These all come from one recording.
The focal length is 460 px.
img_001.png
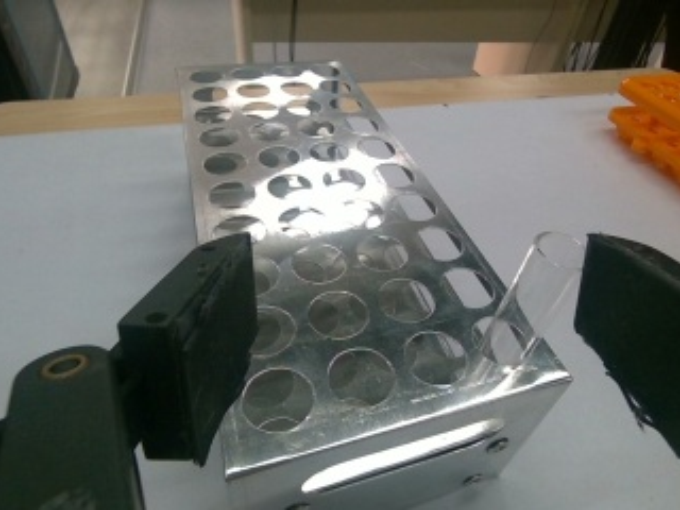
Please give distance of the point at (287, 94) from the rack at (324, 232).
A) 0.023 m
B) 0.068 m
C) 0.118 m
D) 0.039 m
C
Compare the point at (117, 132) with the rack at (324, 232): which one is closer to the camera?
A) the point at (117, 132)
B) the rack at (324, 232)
B
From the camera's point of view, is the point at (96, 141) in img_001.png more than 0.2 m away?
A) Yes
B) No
A
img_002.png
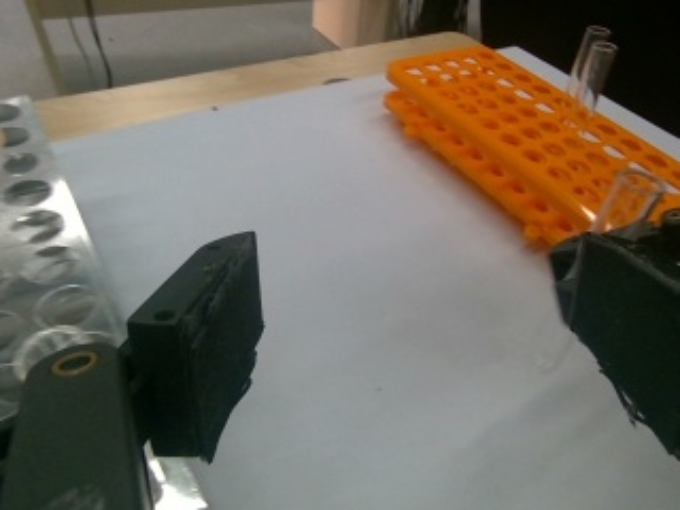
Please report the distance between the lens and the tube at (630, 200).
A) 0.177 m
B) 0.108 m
A
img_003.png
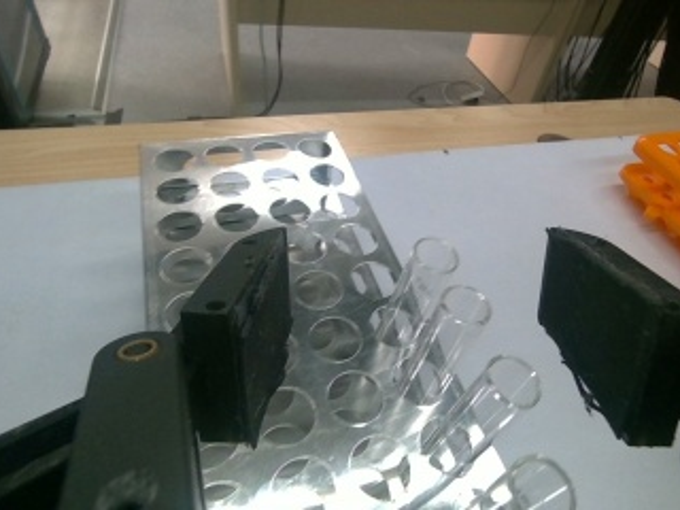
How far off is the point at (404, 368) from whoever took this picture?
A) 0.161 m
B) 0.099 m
A
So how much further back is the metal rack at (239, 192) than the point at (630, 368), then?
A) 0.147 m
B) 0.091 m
A
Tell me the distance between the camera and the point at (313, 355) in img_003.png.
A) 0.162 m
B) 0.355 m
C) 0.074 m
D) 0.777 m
A
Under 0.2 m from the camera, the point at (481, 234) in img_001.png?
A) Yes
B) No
B
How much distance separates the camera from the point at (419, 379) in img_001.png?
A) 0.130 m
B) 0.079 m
A
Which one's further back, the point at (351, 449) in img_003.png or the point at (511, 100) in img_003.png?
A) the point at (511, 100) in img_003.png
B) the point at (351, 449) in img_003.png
A
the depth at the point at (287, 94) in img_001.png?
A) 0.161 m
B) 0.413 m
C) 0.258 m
C
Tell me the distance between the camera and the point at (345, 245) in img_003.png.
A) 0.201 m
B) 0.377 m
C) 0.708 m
A
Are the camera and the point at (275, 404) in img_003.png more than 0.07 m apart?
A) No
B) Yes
B
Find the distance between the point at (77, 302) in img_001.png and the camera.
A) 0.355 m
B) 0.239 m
B
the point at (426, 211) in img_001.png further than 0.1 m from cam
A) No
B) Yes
B
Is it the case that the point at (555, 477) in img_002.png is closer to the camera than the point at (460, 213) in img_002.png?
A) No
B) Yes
B
